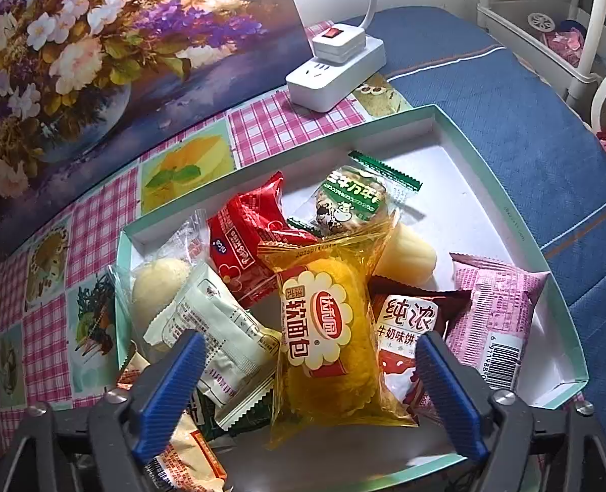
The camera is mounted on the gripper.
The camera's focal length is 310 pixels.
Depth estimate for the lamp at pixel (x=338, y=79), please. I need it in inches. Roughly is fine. Roughly 10 inches.
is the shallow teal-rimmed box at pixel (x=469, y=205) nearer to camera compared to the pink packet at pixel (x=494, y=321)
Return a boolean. False
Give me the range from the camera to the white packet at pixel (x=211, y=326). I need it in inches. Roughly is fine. I'd say 6 inches.
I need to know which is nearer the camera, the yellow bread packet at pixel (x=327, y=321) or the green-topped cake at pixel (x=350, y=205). The yellow bread packet is closer to the camera.
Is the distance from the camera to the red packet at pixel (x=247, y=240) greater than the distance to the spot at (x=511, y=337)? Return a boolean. True
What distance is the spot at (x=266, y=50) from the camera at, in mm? Looks like 281 millimeters.
